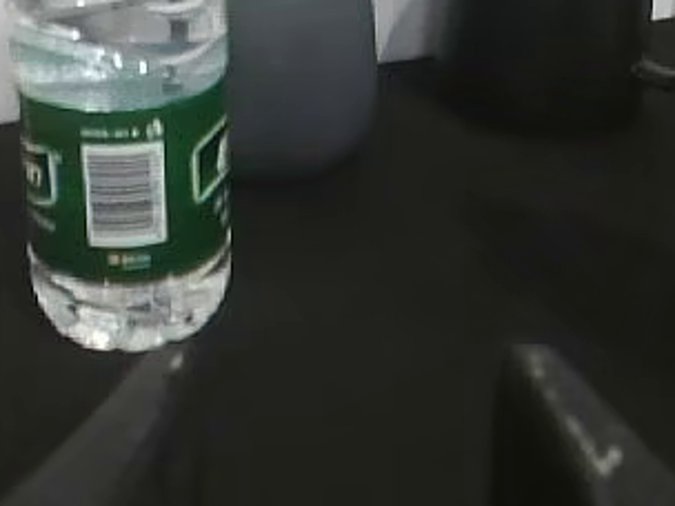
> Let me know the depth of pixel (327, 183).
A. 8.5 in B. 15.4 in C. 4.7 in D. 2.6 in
B
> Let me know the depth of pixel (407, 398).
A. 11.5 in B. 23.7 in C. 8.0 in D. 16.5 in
A
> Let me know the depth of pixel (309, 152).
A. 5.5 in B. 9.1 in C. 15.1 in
C
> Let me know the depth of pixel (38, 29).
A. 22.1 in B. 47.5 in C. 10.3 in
C
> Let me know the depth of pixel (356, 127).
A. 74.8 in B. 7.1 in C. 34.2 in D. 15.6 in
D
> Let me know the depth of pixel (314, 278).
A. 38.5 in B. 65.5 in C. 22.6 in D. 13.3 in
D
